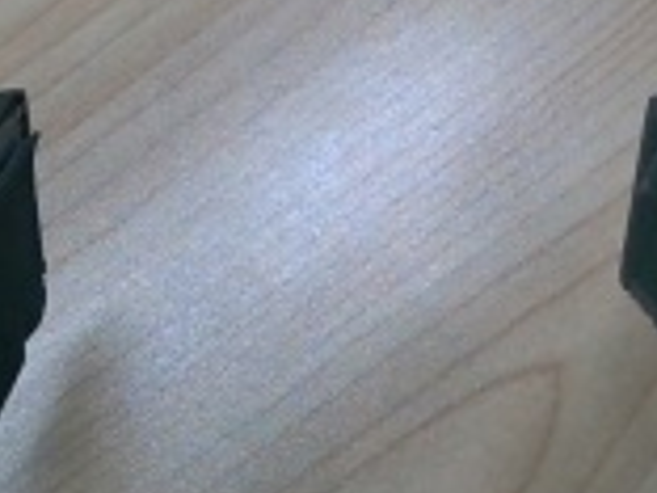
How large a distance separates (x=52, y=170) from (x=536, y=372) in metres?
0.074

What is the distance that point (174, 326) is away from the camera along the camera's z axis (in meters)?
0.123

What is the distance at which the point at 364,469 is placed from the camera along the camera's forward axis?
11.8cm

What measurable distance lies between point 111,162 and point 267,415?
0.044 m

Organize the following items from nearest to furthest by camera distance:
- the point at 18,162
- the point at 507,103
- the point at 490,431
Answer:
1. the point at 18,162
2. the point at 490,431
3. the point at 507,103

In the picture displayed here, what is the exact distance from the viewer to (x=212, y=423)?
0.118m

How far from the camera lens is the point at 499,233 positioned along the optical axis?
5.22 inches

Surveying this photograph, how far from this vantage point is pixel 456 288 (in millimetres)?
129

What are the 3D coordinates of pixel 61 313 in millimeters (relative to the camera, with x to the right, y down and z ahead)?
(-36, 9, 123)

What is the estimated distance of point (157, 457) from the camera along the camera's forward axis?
11.6cm

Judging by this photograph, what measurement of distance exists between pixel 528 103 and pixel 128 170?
62 millimetres

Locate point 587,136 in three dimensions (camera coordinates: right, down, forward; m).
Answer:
(0.039, -0.017, 0.141)

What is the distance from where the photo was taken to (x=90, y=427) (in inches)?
4.61

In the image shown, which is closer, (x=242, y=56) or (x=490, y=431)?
(x=490, y=431)

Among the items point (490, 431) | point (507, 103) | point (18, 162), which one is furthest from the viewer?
point (507, 103)

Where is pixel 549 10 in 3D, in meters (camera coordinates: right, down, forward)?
(0.036, -0.039, 0.150)

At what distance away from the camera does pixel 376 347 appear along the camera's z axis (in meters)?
0.124

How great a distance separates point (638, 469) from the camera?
4.74 inches

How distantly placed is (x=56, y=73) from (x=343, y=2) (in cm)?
4.8

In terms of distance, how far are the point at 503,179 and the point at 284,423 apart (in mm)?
49
